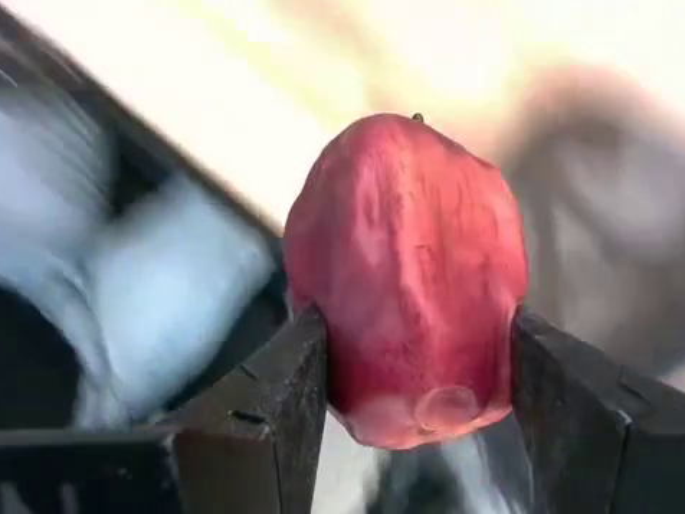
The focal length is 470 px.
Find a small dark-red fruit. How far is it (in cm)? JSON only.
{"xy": [407, 277], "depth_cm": 9.0}
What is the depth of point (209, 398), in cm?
6.5
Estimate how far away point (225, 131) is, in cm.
31.1
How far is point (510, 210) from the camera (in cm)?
10.7
